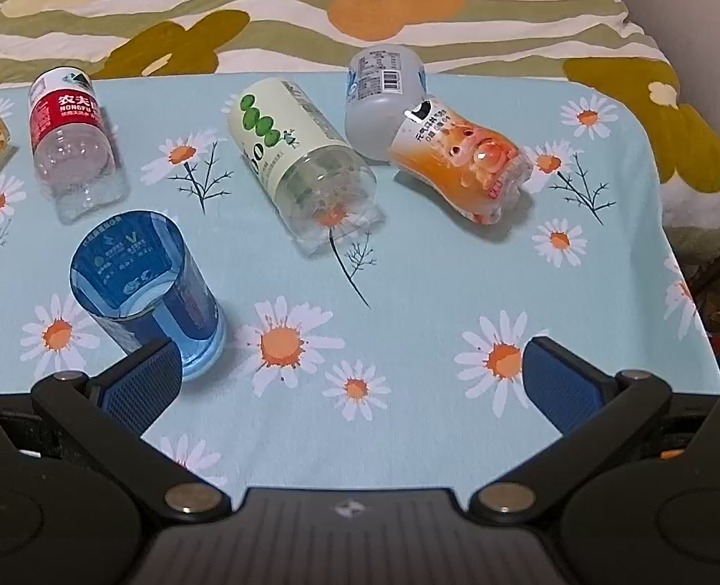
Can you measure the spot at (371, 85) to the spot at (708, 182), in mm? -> Just about 415 mm.
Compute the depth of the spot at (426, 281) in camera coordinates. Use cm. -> Its depth is about 33.7 cm.
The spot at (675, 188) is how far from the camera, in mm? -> Roughly 493 mm from the viewpoint.
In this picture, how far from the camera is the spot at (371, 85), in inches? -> Around 13.7 in.
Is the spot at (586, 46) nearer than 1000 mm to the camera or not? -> yep
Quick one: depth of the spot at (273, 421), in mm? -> Around 293 mm.
